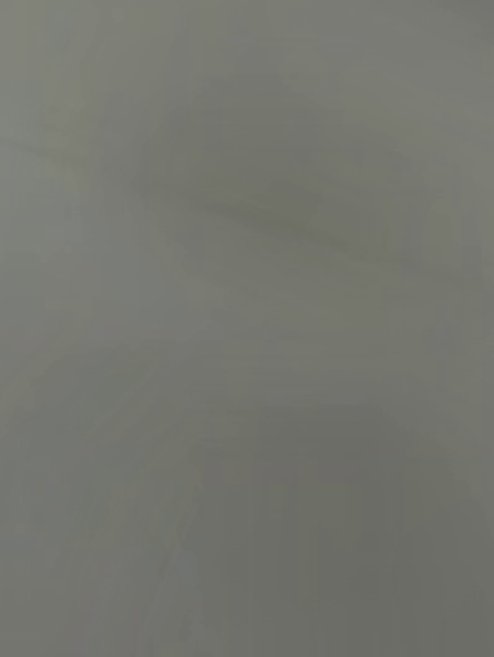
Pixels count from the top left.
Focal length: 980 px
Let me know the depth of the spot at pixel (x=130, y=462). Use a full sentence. In camera coordinates, the spot at pixel (x=130, y=462) has a depth of 321 millimeters.
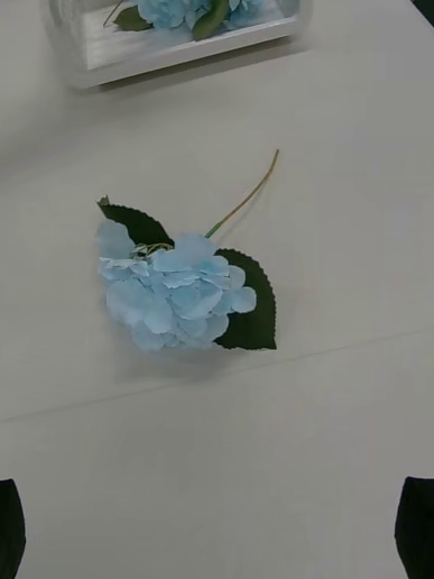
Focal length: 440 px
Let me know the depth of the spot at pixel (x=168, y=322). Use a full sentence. In camera coordinates, the spot at pixel (x=168, y=322) has a depth of 380 millimeters.
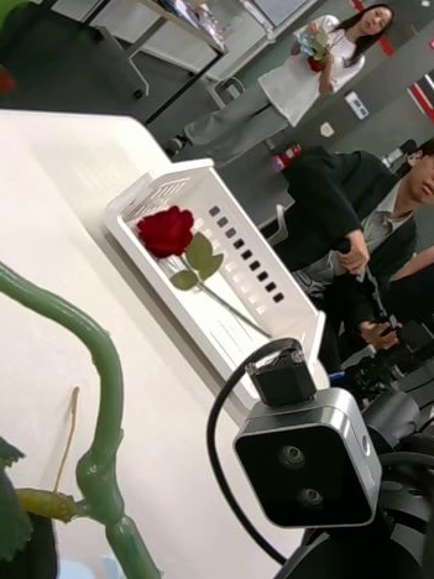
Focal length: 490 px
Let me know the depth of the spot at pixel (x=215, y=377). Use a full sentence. In camera coordinates, the spot at pixel (x=215, y=377) has a depth of 717 millimeters.
